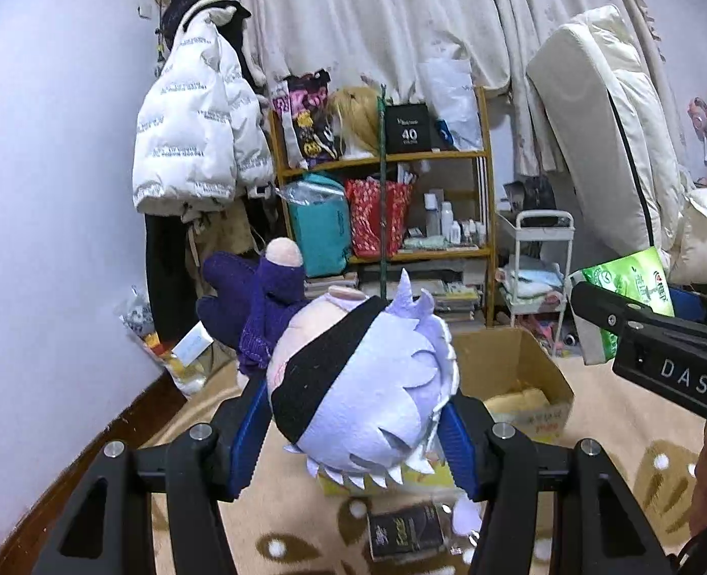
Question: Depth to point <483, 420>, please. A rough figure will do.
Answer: ~8 centimeters

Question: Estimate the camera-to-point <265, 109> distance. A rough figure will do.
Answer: ~89 centimeters

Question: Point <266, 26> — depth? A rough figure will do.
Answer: ~92 centimeters

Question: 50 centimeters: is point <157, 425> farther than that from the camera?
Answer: yes

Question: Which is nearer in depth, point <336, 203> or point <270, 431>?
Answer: point <270, 431>

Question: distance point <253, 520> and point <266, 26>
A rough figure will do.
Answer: ~150 centimeters

